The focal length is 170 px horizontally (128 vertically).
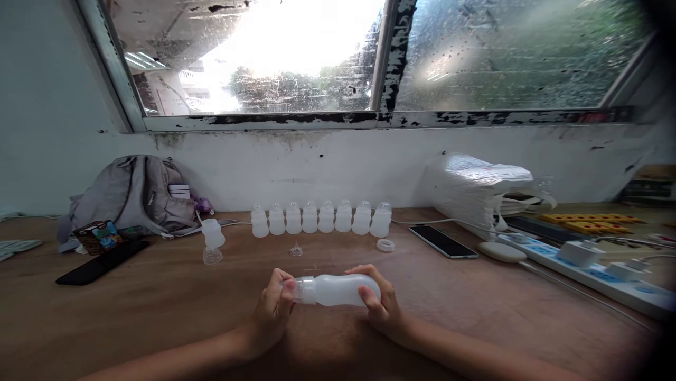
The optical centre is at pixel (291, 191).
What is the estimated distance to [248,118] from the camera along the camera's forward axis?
60.9cm

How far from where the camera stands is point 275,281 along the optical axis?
0.259 meters

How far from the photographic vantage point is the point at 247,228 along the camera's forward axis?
583mm

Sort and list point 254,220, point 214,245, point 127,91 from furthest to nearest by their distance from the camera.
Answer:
point 127,91 → point 254,220 → point 214,245

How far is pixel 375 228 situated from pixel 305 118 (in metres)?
0.544

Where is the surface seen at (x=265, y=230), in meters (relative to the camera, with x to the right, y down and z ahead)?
(-0.083, 0.161, 0.524)

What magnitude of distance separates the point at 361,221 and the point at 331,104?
21.21 inches

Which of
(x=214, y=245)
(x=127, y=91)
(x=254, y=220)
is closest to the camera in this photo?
(x=214, y=245)

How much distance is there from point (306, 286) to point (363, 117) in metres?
0.691

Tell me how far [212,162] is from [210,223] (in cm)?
33.6

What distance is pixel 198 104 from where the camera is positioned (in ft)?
24.688

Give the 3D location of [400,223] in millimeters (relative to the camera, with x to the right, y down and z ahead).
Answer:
(385, 152, 592)

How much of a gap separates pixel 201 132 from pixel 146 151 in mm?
226

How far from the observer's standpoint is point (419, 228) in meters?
0.543

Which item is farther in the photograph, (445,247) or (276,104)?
(276,104)

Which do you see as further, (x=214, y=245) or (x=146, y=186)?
(x=146, y=186)

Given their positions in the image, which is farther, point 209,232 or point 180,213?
point 180,213

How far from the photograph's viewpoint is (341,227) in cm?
54.3

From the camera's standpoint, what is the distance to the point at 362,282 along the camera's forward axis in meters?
0.247

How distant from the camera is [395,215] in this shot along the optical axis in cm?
68.0

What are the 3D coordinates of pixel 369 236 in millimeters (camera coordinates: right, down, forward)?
(239, 186, 515)

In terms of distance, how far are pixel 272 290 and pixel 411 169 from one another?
0.722 metres

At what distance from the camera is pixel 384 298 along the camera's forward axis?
23.3 cm
